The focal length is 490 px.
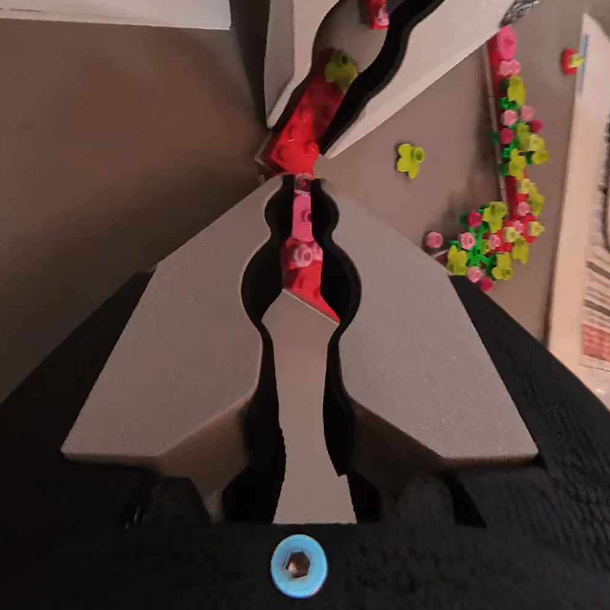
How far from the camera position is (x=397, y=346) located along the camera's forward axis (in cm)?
8.3

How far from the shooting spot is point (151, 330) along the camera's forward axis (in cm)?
8.6

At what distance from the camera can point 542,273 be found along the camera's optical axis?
11.76 inches

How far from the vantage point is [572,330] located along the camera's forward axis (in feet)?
1.078

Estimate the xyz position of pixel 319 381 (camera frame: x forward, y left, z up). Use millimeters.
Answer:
(191, -6, -26)

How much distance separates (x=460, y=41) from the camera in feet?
0.419

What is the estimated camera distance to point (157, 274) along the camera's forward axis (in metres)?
0.097

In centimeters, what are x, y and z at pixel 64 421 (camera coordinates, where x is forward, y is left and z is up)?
(7.2, 3.4, -1.5)

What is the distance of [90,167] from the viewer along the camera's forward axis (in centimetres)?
12.5

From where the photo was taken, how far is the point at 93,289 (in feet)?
0.433

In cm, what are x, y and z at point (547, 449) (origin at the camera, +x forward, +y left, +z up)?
(6.9, -3.2, -1.8)

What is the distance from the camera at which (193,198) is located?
0.478 feet
